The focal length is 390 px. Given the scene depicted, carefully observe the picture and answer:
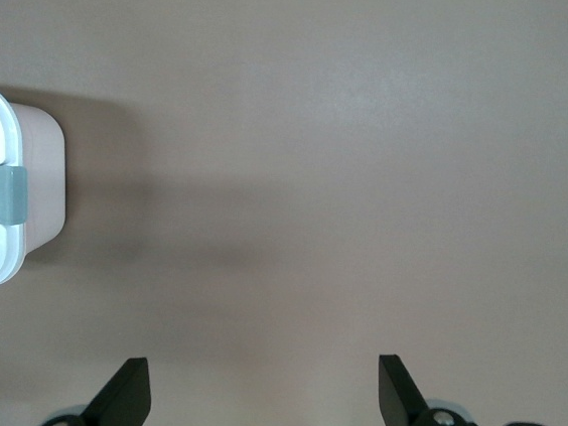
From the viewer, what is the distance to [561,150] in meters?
0.549

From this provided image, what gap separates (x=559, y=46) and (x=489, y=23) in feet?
0.331

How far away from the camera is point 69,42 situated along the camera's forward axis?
0.544 metres

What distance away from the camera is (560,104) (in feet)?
1.759

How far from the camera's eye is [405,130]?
0.552 metres

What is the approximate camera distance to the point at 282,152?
0.565 meters

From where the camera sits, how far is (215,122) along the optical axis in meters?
0.559

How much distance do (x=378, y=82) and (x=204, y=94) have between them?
242 mm

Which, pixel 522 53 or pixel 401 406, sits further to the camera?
pixel 522 53

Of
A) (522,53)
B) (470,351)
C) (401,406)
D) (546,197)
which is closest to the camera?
(401,406)

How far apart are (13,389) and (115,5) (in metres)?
0.640

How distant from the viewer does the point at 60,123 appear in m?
0.567

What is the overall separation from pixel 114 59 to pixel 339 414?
65.3 centimetres

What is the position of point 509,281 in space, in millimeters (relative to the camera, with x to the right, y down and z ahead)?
(348, 106, 590)

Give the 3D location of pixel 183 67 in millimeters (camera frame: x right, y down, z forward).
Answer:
(-139, -201, 546)

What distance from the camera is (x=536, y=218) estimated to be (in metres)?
0.569

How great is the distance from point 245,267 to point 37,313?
350 mm

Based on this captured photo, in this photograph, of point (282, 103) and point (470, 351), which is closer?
point (282, 103)

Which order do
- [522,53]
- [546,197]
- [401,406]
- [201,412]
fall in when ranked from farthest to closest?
[201,412]
[546,197]
[522,53]
[401,406]

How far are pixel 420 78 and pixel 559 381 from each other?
539mm

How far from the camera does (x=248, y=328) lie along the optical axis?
62.2 centimetres

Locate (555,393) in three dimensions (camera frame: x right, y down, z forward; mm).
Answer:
(449, 298, 625)

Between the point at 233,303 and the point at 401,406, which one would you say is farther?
the point at 233,303
